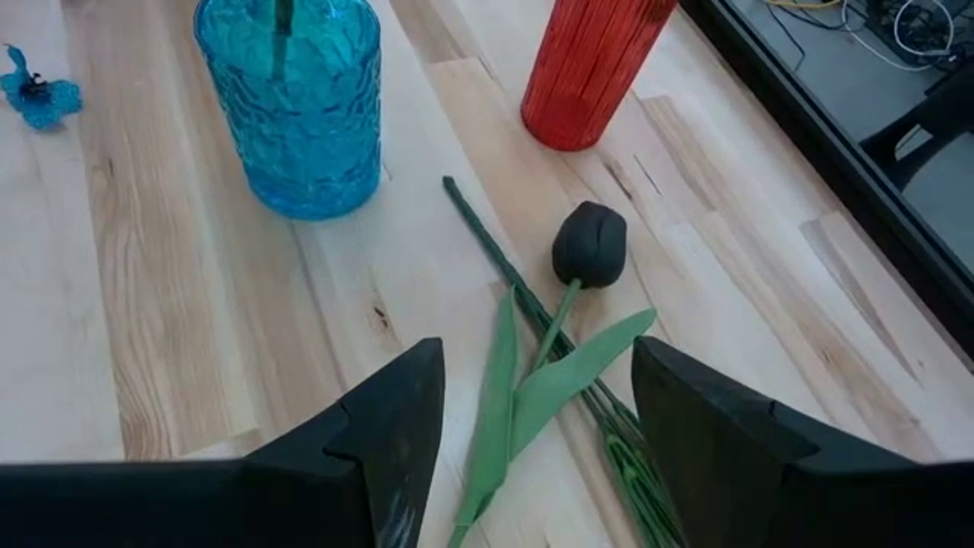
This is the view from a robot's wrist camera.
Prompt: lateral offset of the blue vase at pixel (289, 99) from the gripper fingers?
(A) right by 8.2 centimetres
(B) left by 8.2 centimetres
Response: B

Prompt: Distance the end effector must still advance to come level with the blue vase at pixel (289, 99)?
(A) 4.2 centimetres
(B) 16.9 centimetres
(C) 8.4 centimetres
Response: C

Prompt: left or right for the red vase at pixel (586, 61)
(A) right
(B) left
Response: A

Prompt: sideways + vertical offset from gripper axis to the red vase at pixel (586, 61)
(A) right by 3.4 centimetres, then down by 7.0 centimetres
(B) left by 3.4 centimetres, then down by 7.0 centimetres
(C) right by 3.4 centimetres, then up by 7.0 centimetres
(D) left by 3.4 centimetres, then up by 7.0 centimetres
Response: C

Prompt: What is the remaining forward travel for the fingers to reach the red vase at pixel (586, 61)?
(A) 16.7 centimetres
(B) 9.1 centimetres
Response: A

